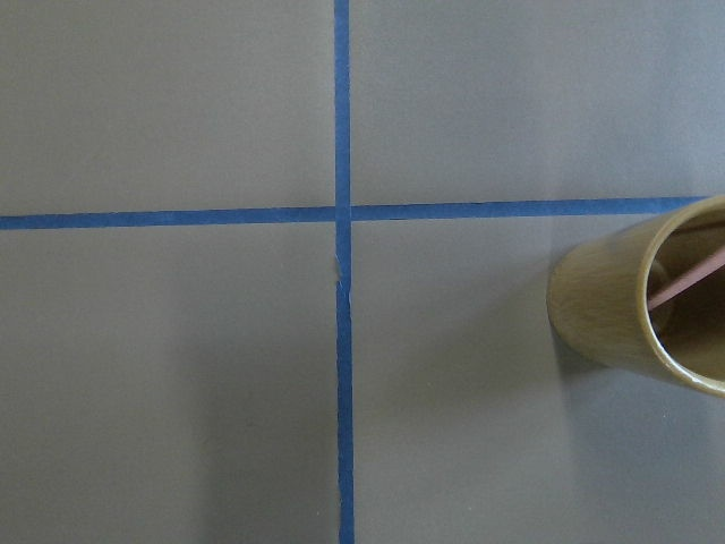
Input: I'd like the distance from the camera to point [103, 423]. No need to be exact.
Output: 35 cm.
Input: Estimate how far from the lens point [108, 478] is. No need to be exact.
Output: 35 cm.
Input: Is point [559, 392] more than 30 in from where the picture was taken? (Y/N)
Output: N.
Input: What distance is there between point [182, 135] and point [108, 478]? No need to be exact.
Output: 24 cm.
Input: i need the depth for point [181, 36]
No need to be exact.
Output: 36 cm.
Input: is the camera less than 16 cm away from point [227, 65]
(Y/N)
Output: N.
